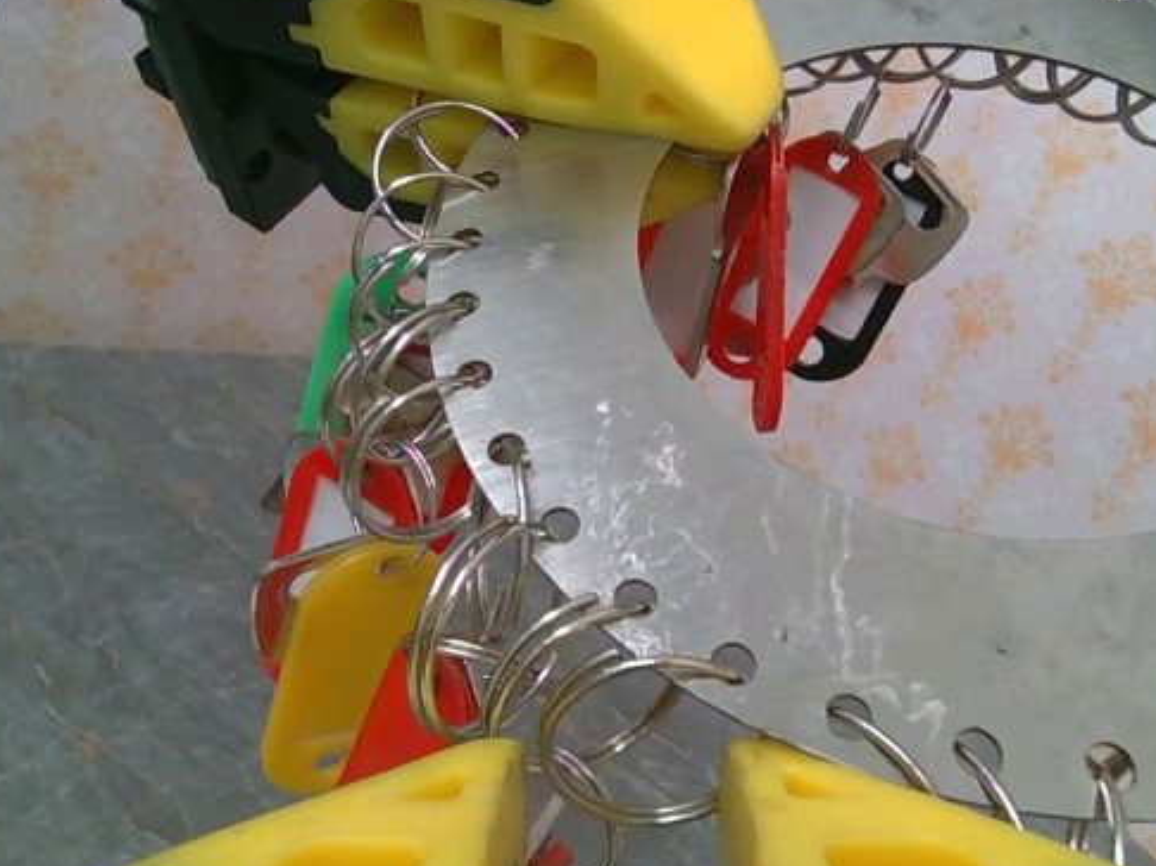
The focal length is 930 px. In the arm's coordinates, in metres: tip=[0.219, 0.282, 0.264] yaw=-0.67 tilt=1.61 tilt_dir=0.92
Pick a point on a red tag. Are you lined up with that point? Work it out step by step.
Red tag: pixel (771, 274)
Going straight down, the gripper lands at: (629, 782)
Offset right in the image: about 0.008 m
Offset up in the image: about 0.067 m
Image right, in the arm's axes = (cos(yaw), sin(yaw)) = (cos(-0.67), sin(-0.67)) = (0.784, -0.621)
Image up, in the arm's axes = (-sin(yaw), cos(yaw)) = (0.621, 0.784)
Move = offset right * image right + offset up * image up = 0.008 * (0.784, -0.621) + 0.067 * (0.621, 0.784) = (0.048, 0.048) m
New position = tip + move = (0.219, 0.282) + (0.048, 0.048) = (0.267, 0.330) m
Length of the move = sqrt(0.048^2 + 0.048^2) = 0.068 m
Lined up (within 0.02 m)? 0.068 >= 0.02, so no
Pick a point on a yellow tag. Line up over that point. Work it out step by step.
Yellow tag: pixel (343, 667)
Going straight down, the gripper lands at: (629, 782)
Offset right in the image: about -0.032 m
Offset up in the image: about 0.036 m
Image right, in the arm's axes = (cos(yaw), sin(yaw)) = (cos(-0.67), sin(-0.67)) = (0.784, -0.621)
Image up, in the arm's axes = (-sin(yaw), cos(yaw)) = (0.621, 0.784)
Move = offset right * image right + offset up * image up = -0.032 * (0.784, -0.621) + 0.036 * (0.621, 0.784) = (-0.003, 0.048) m
New position = tip + move = (0.219, 0.282) + (-0.003, 0.048) = (0.216, 0.330) m
Length of the move = sqrt((-0.003)^2 + 0.048^2) = 0.048 m
Lined up before the move (within 0.02 m)? 0.048 >= 0.02, so no
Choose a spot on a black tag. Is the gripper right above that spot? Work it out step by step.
Black tag: pixel (864, 339)
Going straight down, the gripper lands at: (629, 782)
Offset right in the image: about 0.039 m
Offset up in the image: about 0.104 m
Image right, in the arm's axes = (cos(yaw), sin(yaw)) = (cos(-0.67), sin(-0.67)) = (0.784, -0.621)
Image up, in the arm's axes = (-sin(yaw), cos(yaw)) = (0.621, 0.784)
Move = offset right * image right + offset up * image up = 0.039 * (0.784, -0.621) + 0.104 * (0.621, 0.784) = (0.095, 0.057) m
New position = tip + move = (0.219, 0.282) + (0.095, 0.057) = (0.314, 0.339) m
Length of the move = sqrt(0.095^2 + 0.057^2) = 0.111 m
Lined up (within 0.02 m)? 0.111 >= 0.02, so no
